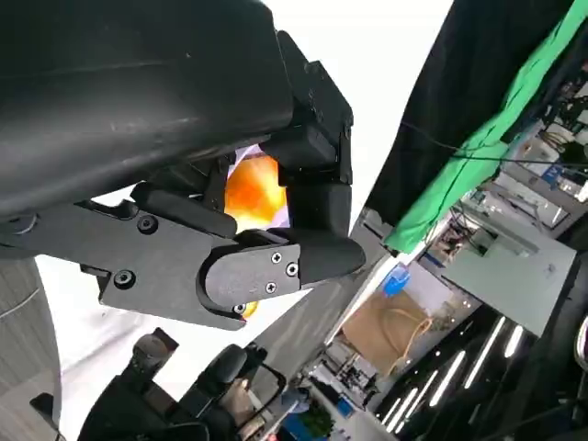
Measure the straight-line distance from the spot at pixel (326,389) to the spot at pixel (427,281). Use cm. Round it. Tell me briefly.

Going straight from the spot at pixel (326,389) to the spot at pixel (427,281) covers 220 cm.

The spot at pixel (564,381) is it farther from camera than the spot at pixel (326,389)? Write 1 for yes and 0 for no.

0

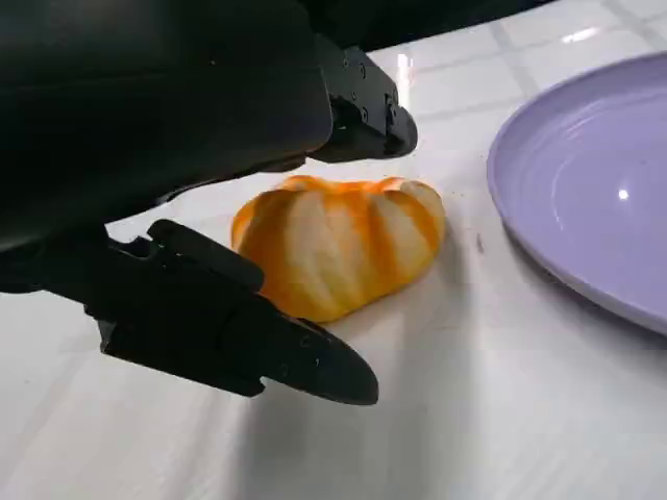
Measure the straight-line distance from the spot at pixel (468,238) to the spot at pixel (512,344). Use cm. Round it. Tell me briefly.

Going straight from the spot at pixel (468,238) to the spot at pixel (512,344) covers 6 cm.

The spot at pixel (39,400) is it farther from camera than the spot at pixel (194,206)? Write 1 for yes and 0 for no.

0

